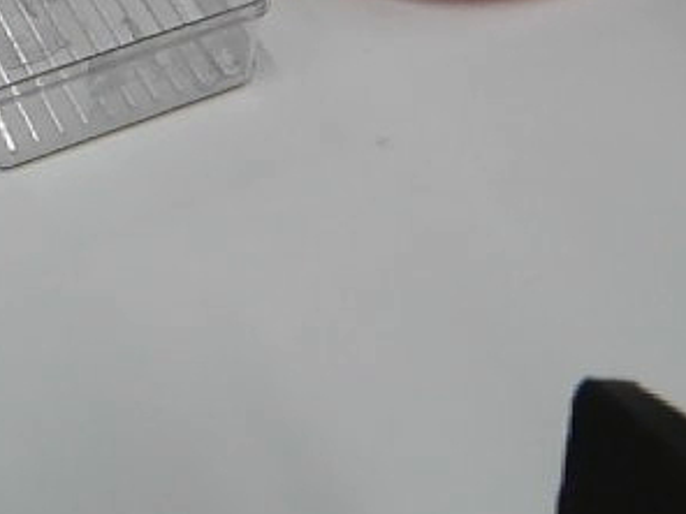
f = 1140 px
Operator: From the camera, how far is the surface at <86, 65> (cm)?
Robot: 43.2cm
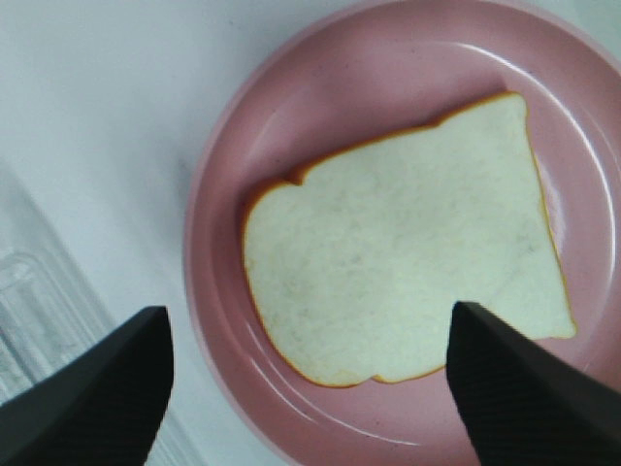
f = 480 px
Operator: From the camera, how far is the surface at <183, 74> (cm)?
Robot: 20.8cm
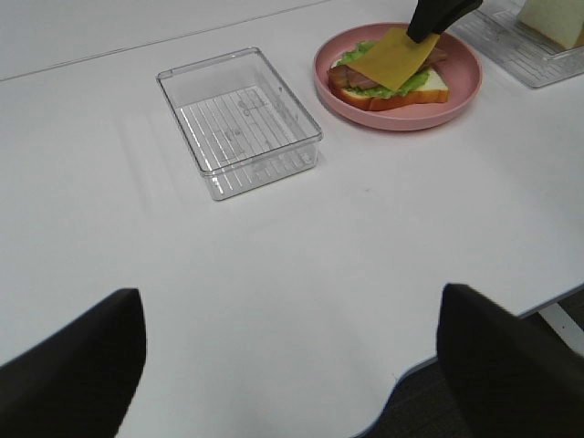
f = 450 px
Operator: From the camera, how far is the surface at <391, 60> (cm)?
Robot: 54.8cm
